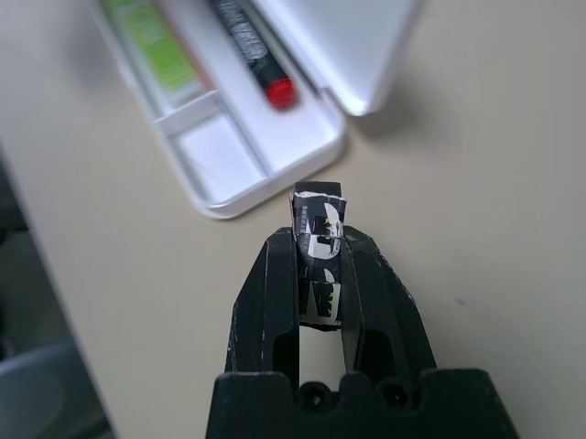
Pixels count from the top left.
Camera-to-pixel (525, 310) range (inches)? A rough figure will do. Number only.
7
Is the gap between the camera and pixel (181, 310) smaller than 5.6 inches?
no
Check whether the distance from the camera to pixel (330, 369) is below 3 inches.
no
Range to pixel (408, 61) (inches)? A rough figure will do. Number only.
8
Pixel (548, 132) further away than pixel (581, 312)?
yes
